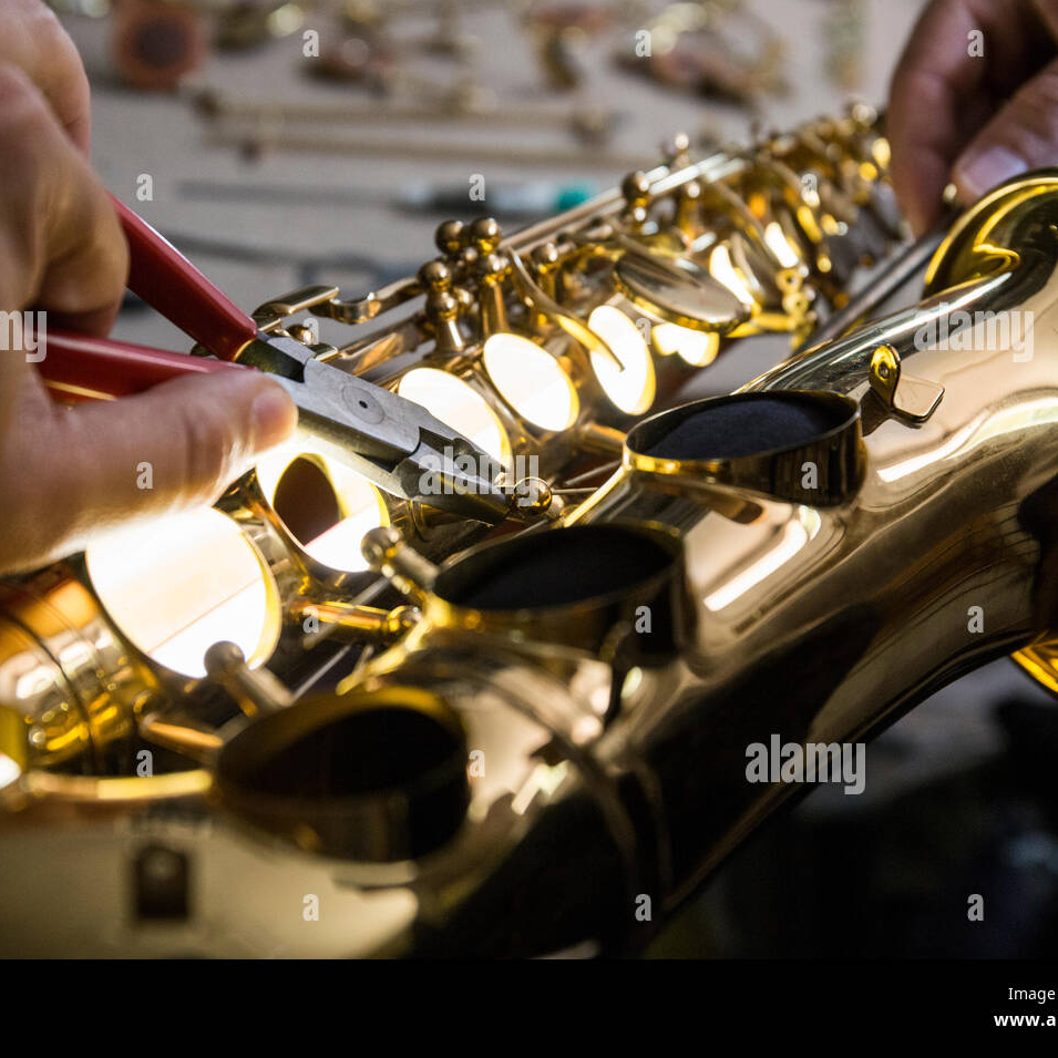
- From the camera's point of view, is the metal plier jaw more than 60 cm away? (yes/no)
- No.
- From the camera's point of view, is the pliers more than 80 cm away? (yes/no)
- No.
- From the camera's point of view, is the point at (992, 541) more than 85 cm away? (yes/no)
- No.
